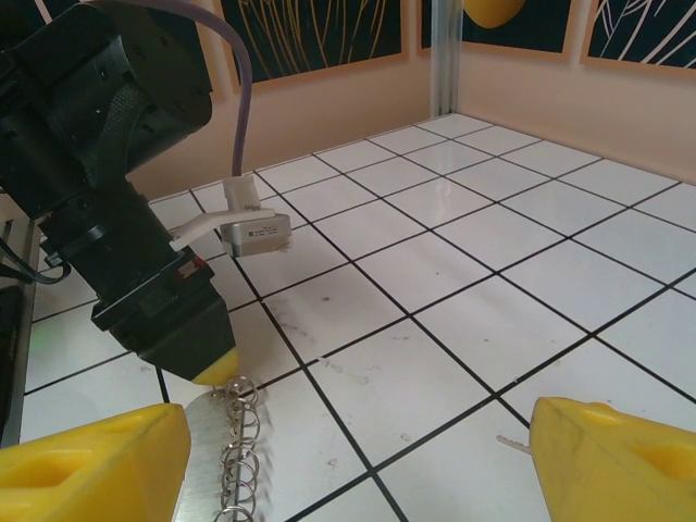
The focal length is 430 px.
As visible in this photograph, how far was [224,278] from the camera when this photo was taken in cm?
43.7

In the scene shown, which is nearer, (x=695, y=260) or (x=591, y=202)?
(x=695, y=260)

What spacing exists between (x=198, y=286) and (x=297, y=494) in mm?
136

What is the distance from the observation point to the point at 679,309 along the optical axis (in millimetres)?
341

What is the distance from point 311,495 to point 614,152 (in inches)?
24.44

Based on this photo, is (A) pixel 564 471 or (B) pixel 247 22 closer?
(A) pixel 564 471

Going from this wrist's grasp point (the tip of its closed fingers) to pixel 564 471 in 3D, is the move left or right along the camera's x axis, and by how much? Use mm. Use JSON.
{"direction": "right", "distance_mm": 38}

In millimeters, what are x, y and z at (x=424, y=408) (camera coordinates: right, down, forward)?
(52, 97, 291)

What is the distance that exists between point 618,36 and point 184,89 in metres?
0.589

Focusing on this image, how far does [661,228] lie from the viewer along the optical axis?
0.433 metres

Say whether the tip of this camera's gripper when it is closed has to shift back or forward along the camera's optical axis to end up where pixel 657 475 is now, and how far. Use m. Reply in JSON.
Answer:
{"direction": "back", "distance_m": 0.033}

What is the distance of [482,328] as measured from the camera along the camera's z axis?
34.5 centimetres

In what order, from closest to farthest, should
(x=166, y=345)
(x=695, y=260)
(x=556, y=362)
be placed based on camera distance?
(x=166, y=345) → (x=556, y=362) → (x=695, y=260)

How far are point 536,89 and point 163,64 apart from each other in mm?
646

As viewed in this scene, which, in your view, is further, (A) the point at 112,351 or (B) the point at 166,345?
(A) the point at 112,351

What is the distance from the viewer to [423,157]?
2.119ft

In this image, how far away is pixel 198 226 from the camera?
0.260 m

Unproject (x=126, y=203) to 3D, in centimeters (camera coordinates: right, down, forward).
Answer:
(-12.1, -3.4, 23.4)

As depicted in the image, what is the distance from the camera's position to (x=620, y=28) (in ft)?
1.805

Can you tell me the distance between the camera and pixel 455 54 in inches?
31.58

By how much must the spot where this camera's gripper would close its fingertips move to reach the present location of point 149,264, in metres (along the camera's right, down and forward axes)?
(-0.113, -0.035, 0.147)

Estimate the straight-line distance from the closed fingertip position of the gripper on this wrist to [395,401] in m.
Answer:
0.215

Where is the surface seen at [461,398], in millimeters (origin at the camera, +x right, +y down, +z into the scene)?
(78, 91, 294)

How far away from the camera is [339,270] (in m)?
0.431

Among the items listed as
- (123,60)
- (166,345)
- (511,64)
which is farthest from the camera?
(511,64)

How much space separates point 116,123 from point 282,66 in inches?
21.71

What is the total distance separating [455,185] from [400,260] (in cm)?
18.0
